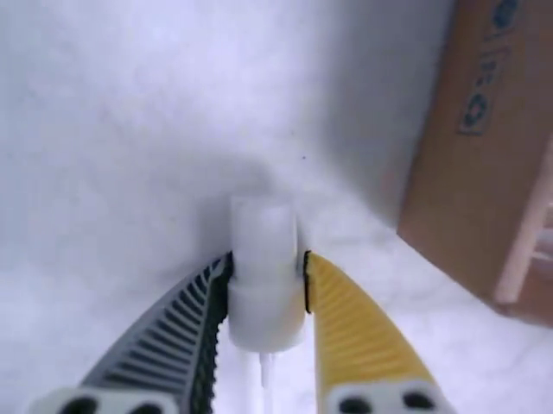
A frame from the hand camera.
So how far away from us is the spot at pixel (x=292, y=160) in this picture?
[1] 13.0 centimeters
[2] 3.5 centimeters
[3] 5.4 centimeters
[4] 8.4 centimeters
1
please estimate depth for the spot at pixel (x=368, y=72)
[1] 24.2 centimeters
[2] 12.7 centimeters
2
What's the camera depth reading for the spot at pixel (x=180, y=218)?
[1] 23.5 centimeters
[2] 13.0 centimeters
2
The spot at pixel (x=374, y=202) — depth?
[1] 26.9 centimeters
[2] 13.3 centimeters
2
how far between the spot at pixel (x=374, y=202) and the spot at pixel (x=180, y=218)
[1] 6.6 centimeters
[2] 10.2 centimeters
1
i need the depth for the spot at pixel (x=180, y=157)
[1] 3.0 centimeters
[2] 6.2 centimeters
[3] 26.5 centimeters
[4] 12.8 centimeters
4
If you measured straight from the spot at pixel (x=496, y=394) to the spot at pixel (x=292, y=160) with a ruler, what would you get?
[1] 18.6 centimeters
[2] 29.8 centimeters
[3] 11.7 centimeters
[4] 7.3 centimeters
3
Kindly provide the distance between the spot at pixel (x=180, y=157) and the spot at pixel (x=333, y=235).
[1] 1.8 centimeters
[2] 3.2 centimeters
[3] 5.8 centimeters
3
